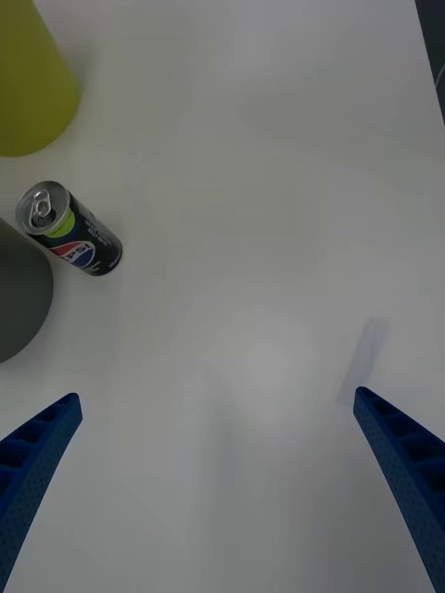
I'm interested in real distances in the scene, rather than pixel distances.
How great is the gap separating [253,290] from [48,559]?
31.2 cm

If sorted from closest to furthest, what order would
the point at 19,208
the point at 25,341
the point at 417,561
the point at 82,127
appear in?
the point at 417,561 → the point at 19,208 → the point at 25,341 → the point at 82,127

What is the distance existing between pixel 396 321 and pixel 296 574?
0.734ft

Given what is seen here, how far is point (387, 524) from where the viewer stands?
0.282 metres

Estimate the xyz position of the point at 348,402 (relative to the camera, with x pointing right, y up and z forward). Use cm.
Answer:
(10.9, -9.0, 31.2)

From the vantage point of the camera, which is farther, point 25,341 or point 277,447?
point 25,341

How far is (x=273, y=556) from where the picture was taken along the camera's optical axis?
292 millimetres

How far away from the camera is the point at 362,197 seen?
1.177 ft

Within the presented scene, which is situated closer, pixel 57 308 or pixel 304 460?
pixel 304 460

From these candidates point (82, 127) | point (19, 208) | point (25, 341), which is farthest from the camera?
point (82, 127)

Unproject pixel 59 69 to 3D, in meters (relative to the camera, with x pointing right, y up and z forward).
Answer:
(-0.197, 0.280, 0.440)

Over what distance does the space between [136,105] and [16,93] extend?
0.135 m

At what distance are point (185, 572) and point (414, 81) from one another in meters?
0.523

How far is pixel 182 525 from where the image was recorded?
0.313 m

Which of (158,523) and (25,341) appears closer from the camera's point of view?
(158,523)

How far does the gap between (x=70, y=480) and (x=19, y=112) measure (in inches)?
16.14

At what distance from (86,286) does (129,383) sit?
0.120m

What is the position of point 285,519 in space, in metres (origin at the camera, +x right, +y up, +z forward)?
(0.053, -0.182, 0.298)

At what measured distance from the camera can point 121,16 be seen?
51.4 cm

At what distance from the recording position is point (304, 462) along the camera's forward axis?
12.05 inches

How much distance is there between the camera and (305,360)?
328mm

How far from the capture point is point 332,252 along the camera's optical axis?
1.148 feet

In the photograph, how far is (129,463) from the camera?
337 millimetres
